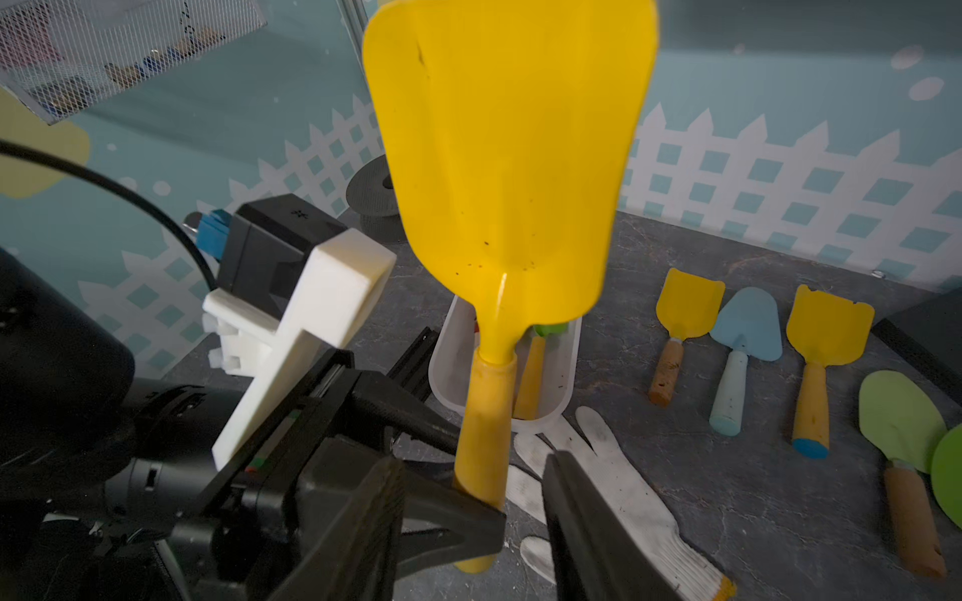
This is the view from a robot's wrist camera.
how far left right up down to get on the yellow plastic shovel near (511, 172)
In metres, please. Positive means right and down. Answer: 0.010, -0.073
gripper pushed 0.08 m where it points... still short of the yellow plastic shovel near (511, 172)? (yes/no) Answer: No
